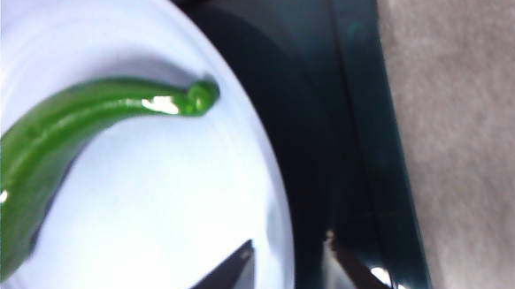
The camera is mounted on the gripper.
- Which side of the fingers is the pepper on, and how far over in centimetres?
= 9.4 to the left
- Could you tell me the side and height adjustment to line the gripper up with the dark tray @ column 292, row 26 in centimetres?
= 0.0 to the left, then 7.0 up
- How do I get my jaws over to the plate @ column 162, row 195? Need all three directions. (Unit: centimetres)
= 5.2 to the left, then 0.5 up, then 4.3 forward
- gripper pushed 8 cm where it points... still short of the dark tray? Reply YES or NO.
= NO
- in gripper frame, up/down to the pepper in centimetres?
= 2.7 up
